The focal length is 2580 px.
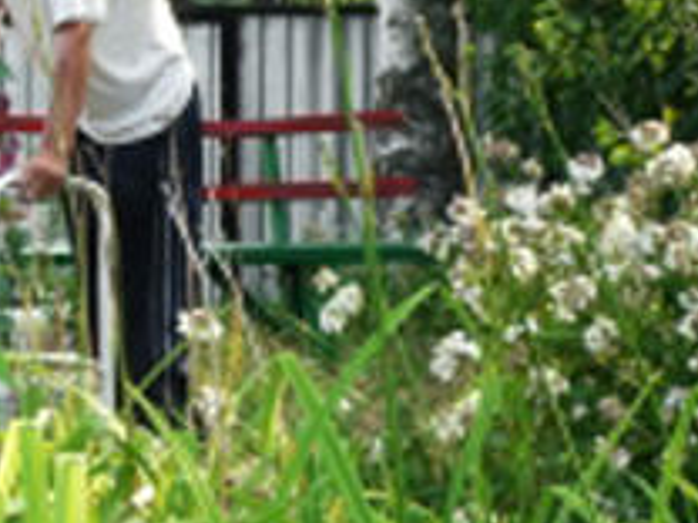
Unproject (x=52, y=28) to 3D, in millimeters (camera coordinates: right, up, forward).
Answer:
(-597, 471, 5188)

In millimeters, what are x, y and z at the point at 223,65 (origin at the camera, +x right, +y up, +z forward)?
(-676, 1055, 13918)

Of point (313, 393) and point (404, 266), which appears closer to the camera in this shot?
point (313, 393)

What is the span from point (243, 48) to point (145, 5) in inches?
337

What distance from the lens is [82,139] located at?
18.3 feet

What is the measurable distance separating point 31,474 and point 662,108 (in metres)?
9.05

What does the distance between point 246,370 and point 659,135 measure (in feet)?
3.79

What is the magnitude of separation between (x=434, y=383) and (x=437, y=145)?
499 cm

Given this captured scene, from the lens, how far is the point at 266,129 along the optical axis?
11004 mm

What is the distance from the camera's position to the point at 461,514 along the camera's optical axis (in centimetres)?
306

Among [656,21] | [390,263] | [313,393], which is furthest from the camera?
[656,21]

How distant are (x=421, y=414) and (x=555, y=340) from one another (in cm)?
26

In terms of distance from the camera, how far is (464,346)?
401 cm

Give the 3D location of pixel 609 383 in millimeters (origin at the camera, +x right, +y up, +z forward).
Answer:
(421, -200, 4268)

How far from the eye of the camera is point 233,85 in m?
13.9

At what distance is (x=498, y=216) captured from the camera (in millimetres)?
4670

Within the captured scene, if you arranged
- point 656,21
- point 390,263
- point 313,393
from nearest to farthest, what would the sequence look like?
point 313,393
point 390,263
point 656,21

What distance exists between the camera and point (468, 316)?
13.3 ft

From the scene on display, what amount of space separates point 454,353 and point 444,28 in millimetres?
7767

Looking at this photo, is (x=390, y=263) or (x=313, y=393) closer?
(x=313, y=393)

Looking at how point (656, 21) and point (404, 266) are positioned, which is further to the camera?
point (656, 21)

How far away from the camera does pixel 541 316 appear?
422 cm

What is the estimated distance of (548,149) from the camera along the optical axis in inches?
450
